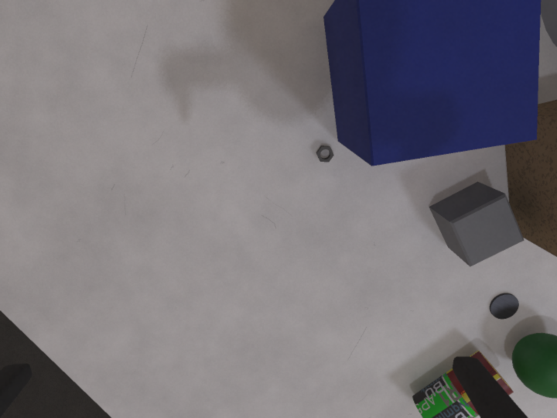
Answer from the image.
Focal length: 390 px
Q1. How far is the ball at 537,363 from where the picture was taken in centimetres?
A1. 26.1

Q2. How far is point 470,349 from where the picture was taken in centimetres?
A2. 29.5

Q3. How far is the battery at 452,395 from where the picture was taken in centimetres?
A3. 27.5

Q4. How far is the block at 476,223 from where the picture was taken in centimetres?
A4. 22.9

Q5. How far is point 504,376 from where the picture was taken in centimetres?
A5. 30.3

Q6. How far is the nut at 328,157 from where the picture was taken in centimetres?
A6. 24.8

